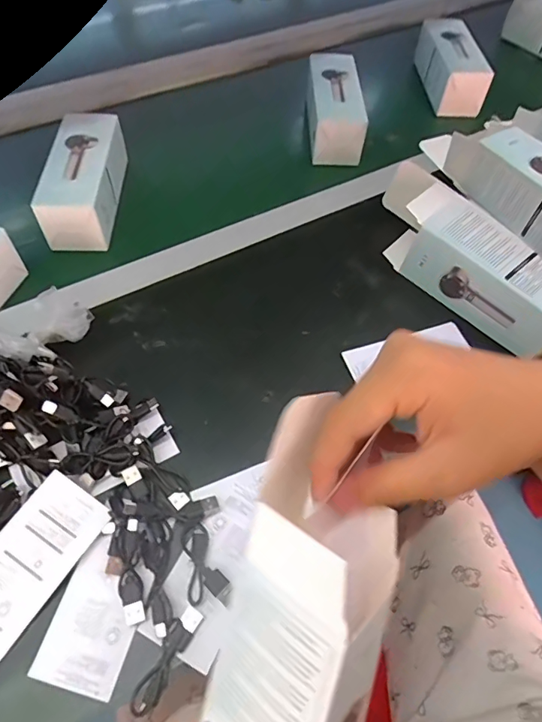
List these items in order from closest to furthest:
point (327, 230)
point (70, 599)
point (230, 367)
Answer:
point (70, 599) → point (230, 367) → point (327, 230)

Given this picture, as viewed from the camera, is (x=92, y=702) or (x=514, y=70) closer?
(x=92, y=702)

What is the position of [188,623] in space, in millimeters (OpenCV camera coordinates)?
(-55, 175, 315)

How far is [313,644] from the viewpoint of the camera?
175 millimetres

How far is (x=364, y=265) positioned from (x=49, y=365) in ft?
1.045

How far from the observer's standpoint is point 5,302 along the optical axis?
18.13 inches

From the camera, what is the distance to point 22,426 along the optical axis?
342mm

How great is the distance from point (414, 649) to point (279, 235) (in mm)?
442

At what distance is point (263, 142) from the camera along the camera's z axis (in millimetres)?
597

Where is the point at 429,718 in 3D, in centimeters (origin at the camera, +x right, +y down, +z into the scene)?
(14.4, 32.5, 42.9)

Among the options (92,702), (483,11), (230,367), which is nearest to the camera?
(92,702)

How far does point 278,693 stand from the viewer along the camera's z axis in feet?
0.608

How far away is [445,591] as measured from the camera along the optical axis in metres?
0.478

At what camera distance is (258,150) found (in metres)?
0.597

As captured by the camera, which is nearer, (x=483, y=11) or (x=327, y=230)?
(x=327, y=230)

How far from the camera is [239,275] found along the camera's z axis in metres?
0.480

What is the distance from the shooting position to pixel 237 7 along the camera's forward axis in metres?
1.200

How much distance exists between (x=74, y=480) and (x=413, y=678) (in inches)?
14.83

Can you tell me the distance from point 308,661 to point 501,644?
1.214 feet

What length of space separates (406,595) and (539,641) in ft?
0.413

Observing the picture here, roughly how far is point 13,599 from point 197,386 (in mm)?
205

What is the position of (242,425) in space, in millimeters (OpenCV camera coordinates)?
(-25, 57, 418)
